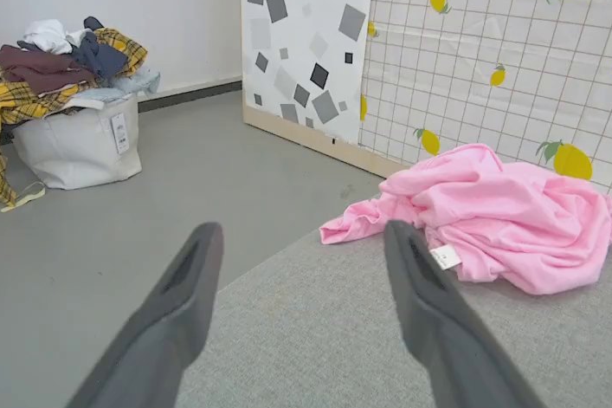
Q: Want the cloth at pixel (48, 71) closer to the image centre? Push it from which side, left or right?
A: Left.
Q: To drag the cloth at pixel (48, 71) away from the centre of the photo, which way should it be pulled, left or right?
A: Left.
